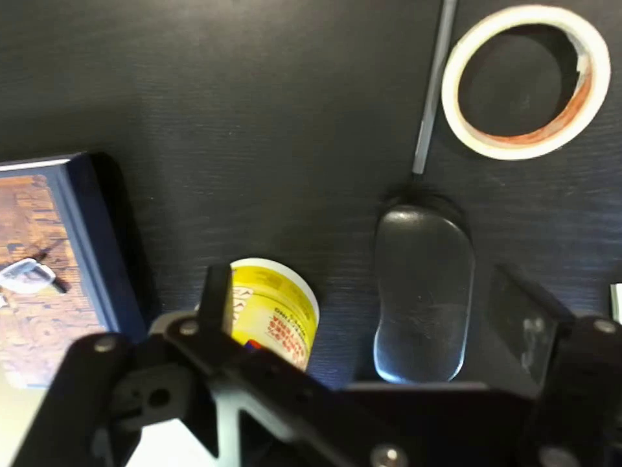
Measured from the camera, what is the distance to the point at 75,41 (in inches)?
14.46

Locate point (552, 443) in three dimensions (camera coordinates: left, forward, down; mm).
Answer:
(-36, 75, 32)

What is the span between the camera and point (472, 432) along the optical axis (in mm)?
88

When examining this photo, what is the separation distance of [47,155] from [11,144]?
3.7cm

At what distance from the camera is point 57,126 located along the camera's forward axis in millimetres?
403

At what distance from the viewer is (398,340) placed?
1.258ft

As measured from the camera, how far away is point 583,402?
0.289 feet

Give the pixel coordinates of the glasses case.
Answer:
[424,291]

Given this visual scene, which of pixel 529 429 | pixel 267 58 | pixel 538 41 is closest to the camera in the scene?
pixel 529 429

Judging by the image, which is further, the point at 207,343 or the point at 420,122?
the point at 420,122

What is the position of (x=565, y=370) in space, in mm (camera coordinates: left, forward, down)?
(-50, 98, 27)

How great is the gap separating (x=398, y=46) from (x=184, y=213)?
0.22m

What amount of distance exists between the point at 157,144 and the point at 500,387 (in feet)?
1.22

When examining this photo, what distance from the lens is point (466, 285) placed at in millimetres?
358

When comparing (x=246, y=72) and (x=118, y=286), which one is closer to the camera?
(x=246, y=72)

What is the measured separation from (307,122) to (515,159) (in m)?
0.15

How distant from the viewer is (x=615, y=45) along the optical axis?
31.2 centimetres

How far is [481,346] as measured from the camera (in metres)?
0.42
